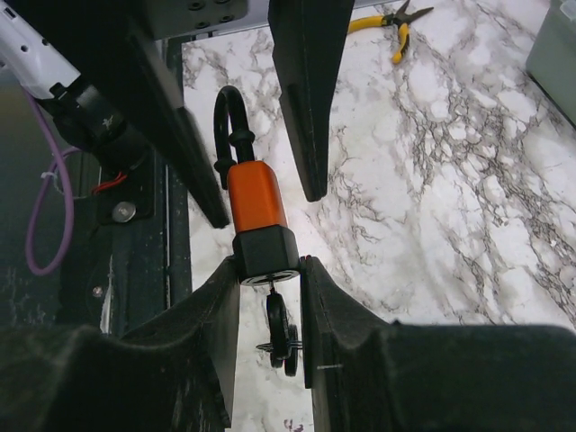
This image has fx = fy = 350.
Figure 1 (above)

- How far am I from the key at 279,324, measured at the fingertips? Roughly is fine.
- Approximately 3 cm.
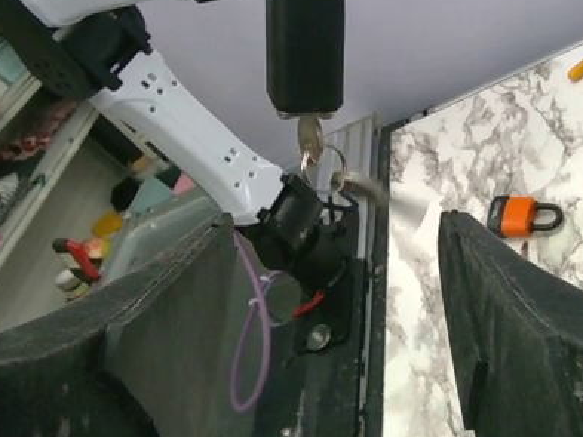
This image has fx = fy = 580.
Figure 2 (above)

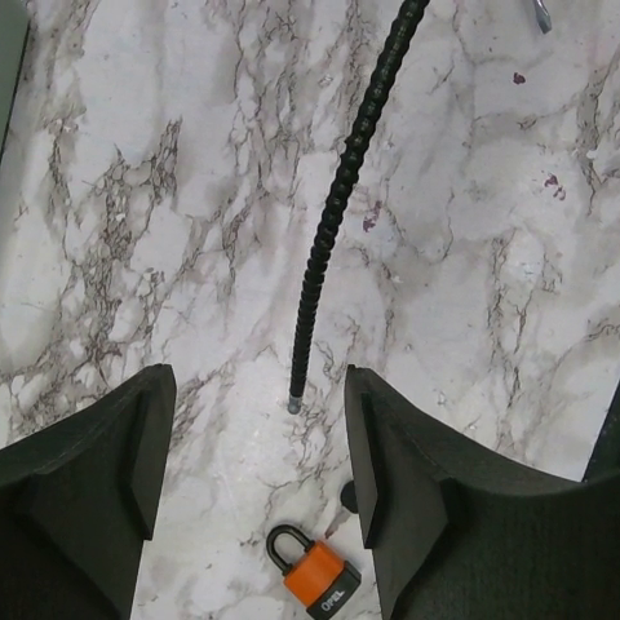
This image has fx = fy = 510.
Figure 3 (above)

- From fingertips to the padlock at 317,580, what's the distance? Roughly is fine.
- Approximately 28 cm.
